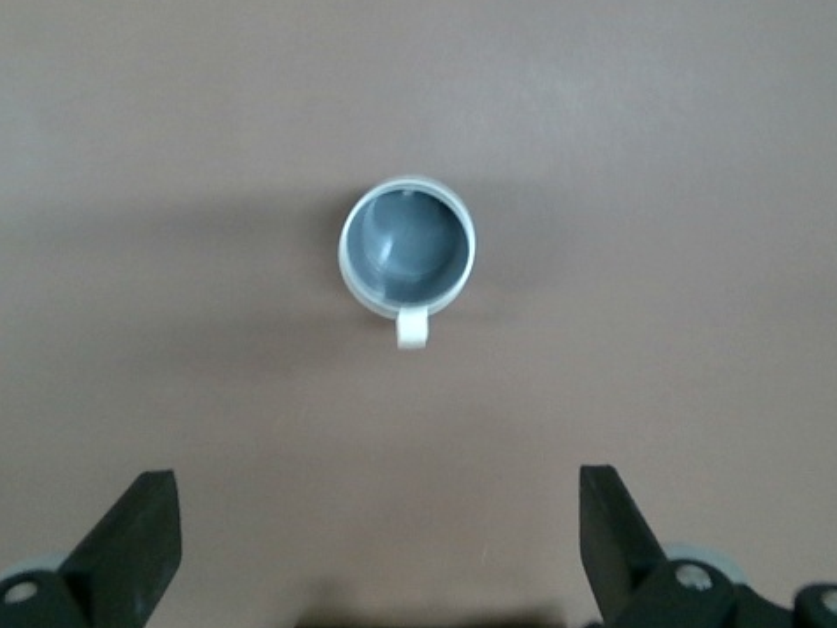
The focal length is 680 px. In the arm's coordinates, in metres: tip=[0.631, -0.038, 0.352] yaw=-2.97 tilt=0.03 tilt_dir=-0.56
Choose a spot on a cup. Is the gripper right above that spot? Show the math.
Cup: pixel (408, 245)
Where the gripper would land: (416, 273)
Offset right in the picture ~ -0.006 m
Offset up in the picture ~ 0.019 m
Picture right, in the arm's axes = (cos(yaw), sin(yaw)) = (cos(-2.97), sin(-2.97)) = (-0.985, -0.171)
Picture up, in the arm's axes = (-sin(yaw), cos(yaw)) = (0.171, -0.985)
Move = offset right * picture right + offset up * picture up = -0.006 * (-0.985, -0.171) + 0.019 * (0.171, -0.985) = (0.009, -0.018) m
Goal = tip + move = (0.631, -0.038) + (0.009, -0.018) = (0.640, -0.056) m
Length of the move = sqrt(0.009**2 + (-0.018)**2) = 0.02012 m
Lined up (within 0.02 m)? 0.02012 >= 0.02, so no
